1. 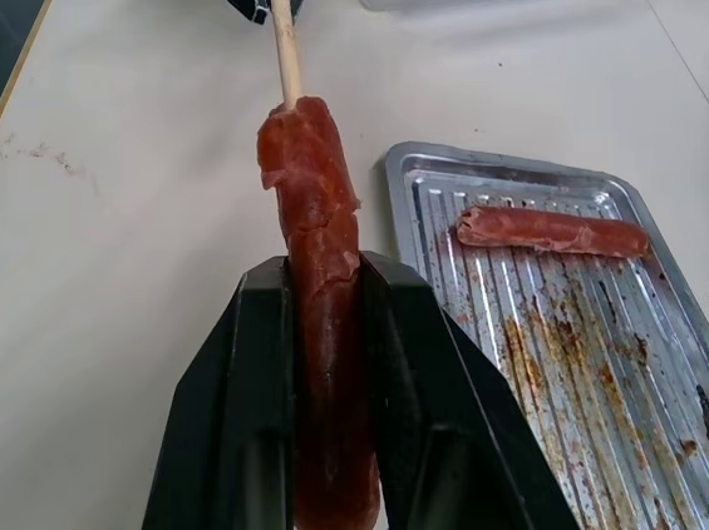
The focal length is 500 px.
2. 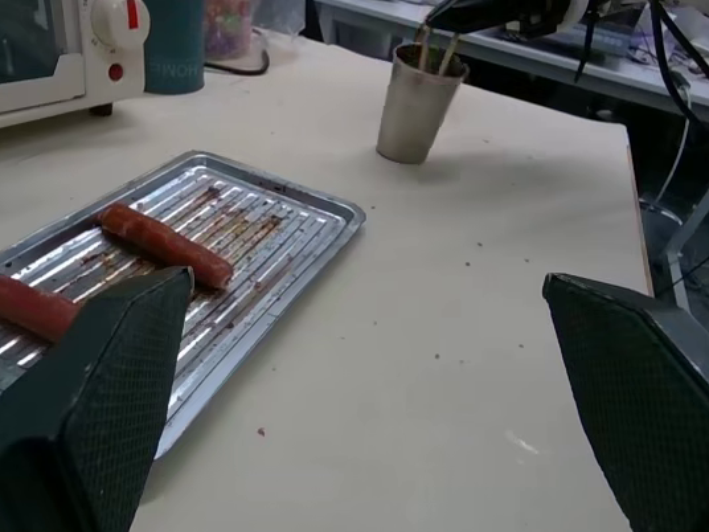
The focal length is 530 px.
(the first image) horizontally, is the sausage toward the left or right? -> right
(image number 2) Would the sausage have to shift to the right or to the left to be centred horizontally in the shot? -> right
